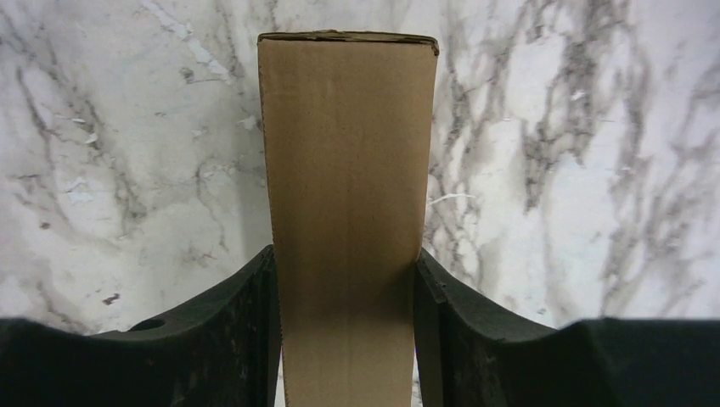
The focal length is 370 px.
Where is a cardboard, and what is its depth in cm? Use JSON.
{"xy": [348, 80], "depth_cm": 10.3}
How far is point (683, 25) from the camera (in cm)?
26.2
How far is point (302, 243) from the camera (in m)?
0.119
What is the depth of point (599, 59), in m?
0.252
